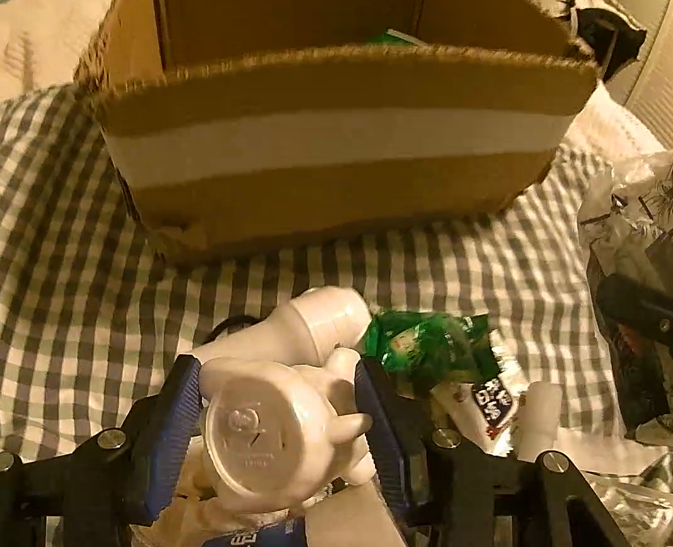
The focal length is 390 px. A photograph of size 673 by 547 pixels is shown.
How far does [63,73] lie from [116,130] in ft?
0.904

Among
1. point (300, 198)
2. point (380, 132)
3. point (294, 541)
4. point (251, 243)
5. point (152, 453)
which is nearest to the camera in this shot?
point (152, 453)

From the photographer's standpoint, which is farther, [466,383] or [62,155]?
[62,155]

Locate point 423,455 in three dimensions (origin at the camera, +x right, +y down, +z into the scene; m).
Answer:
(0.018, 0.036, 0.071)

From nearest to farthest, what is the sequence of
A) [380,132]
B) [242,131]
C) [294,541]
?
[294,541] → [242,131] → [380,132]

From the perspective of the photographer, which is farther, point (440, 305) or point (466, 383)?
point (440, 305)

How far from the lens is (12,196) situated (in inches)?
6.80

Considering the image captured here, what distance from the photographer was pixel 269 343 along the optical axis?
17.6cm

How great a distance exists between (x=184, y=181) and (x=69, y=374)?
12.2cm

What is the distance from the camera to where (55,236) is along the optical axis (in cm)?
19.6

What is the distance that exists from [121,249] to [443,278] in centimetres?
20.0

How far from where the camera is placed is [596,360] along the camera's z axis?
8.76 inches

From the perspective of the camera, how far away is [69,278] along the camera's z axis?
0.187m

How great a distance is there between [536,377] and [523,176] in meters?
0.123

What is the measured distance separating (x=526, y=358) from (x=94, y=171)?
0.315 m

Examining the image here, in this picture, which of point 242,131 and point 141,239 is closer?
point 242,131

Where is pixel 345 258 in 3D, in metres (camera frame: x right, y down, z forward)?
(0.006, -0.009, 0.236)

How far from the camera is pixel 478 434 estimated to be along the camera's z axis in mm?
179

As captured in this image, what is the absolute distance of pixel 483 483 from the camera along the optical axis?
0.205ft

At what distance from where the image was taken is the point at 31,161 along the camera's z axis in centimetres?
18.9

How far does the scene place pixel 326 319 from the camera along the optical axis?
18.2cm

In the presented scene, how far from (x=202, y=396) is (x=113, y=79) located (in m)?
0.131

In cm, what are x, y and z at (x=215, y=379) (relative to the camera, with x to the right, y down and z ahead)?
(-3.4, 3.1, 10.6)
